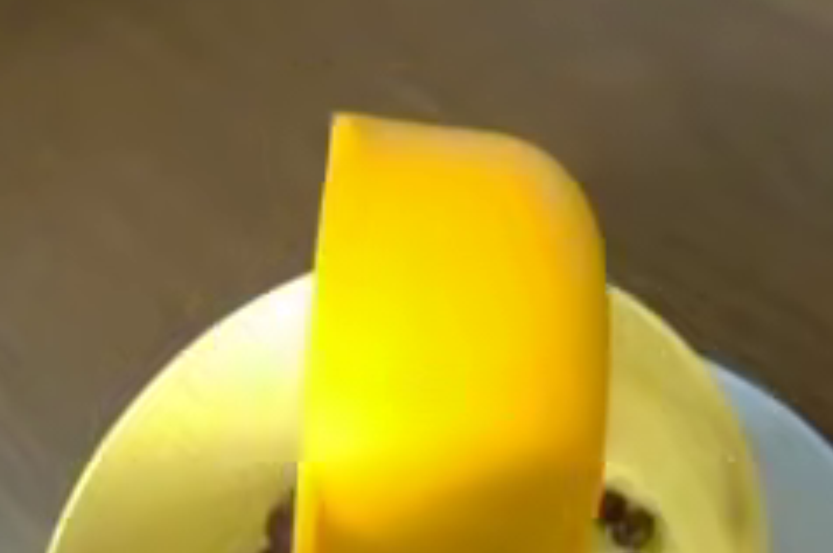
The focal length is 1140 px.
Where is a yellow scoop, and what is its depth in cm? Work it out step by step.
Location: (453, 372)
Opposite edges: (302, 400), (602, 419)
Apparent size = √((602 - 302)² + (419 - 400)²) = 301 px
Physical size ≈ 2.9 cm
Distance = focal length × physical size / apparent size = 1140 × 2.9 / 301 = 11.0 cm
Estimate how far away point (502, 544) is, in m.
0.107
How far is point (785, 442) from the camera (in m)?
0.207
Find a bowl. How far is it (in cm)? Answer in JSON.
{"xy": [190, 470], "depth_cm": 21.9}
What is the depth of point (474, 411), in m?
0.106
